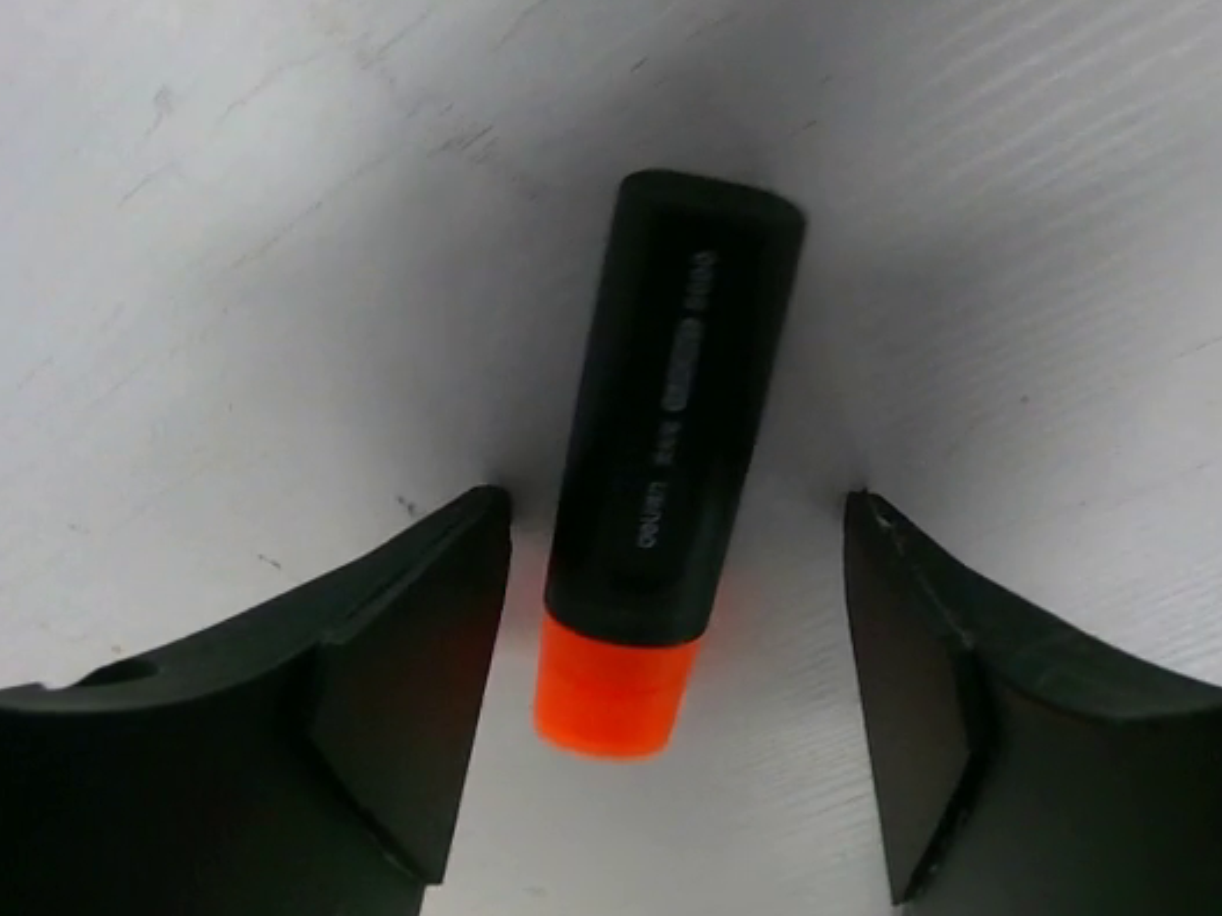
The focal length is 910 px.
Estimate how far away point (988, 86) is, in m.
0.112
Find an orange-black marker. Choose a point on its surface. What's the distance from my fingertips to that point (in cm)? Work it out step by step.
Where the fingertips would meet: at (673, 510), depth ~ 14.9 cm
Orange-black marker: at (701, 258), depth ~ 11.8 cm
Ahead = object depth - fingertip depth = 11.8 - 14.9 = -3.1 cm
Right of the fingertips ~ 0.5 cm
Down from the fingertips ~ -3.6 cm
Straight-line distance = sqrt(ahead**2 + right**2 + down**2) = sqrt((-3.1)**2 + 0.5**2 + (-3.6)**2) = 4.8 cm
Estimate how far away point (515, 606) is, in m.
0.168
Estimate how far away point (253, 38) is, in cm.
11.0
